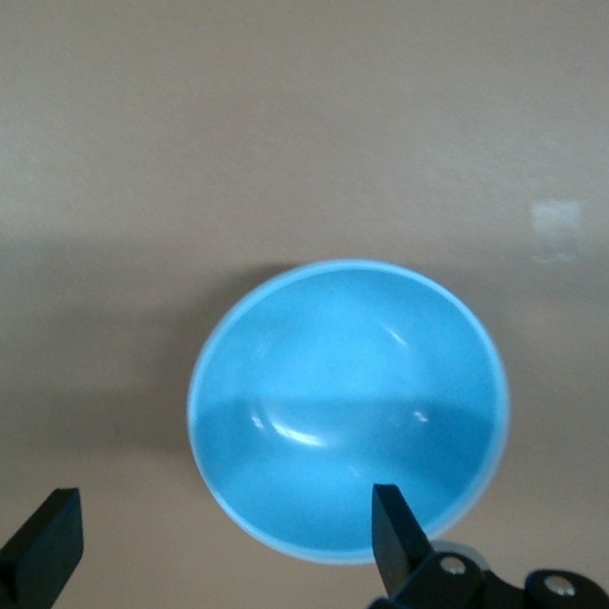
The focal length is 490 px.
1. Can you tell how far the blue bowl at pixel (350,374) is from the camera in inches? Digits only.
10.1
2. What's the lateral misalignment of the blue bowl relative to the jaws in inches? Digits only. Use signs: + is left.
-2.3
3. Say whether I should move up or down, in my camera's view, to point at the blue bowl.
up
